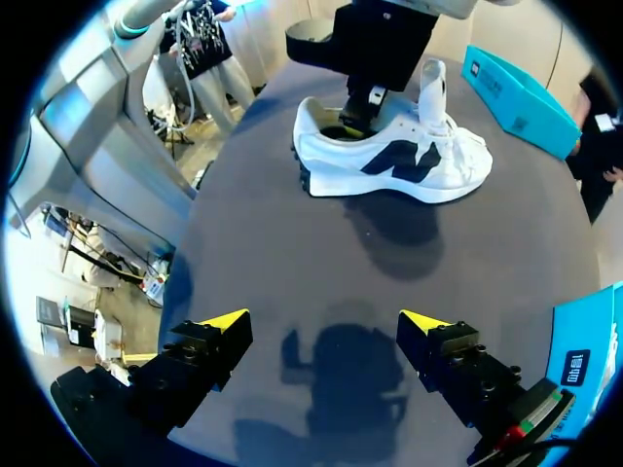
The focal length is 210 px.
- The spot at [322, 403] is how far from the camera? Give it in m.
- The spot at [322, 403] sits about 0.178 m away.
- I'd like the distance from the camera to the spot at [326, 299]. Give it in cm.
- I'd say 22.6 cm.
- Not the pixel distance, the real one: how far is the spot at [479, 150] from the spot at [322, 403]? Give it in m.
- Around 0.382 m, point to point.
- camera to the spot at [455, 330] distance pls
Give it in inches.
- It's roughly 3.0 in from the lens.
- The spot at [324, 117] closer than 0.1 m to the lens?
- nope
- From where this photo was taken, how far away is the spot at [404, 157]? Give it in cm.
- Roughly 20.4 cm from the viewpoint.
